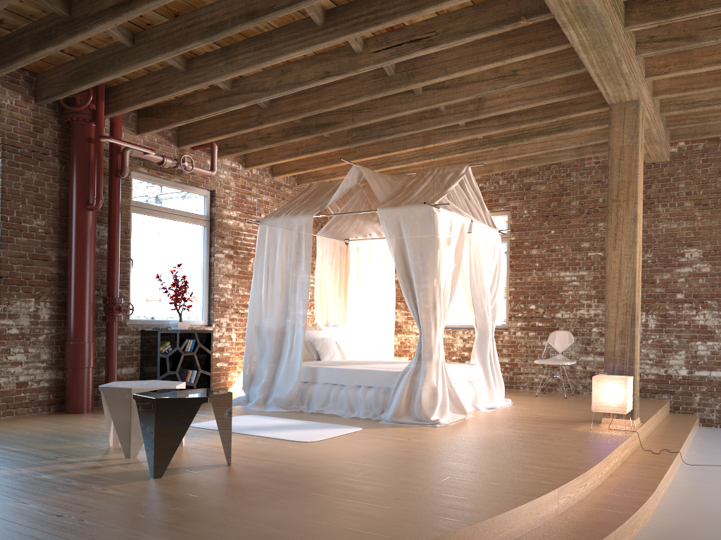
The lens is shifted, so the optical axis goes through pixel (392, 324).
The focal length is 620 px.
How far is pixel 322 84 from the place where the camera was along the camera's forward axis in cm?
657

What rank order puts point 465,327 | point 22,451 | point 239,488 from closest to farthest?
point 239,488
point 22,451
point 465,327

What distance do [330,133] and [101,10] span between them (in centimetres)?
301

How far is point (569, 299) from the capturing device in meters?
8.80

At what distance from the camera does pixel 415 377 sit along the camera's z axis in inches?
237

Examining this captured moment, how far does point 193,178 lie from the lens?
25.9ft

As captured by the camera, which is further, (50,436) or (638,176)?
(638,176)

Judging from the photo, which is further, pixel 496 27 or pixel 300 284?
pixel 300 284

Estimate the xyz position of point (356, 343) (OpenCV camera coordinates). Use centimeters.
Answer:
(-46, 27, 831)

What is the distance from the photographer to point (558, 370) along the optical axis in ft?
29.1

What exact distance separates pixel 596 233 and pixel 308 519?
6.85 meters

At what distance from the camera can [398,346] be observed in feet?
33.4

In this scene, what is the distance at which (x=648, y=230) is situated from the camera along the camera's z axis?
830 cm

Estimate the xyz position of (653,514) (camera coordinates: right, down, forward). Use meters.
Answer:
(1.78, 1.29, 4.19)

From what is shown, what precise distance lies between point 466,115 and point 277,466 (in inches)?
184

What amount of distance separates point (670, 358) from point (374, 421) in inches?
172

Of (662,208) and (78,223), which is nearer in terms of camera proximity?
(78,223)

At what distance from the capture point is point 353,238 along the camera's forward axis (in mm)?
8536

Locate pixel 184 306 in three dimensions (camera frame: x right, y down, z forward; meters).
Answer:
(-2.63, -0.21, 7.91)

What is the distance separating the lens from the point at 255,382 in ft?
22.8

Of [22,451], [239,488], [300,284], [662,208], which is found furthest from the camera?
[662,208]

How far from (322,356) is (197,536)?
4665 millimetres

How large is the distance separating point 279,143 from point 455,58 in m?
2.70
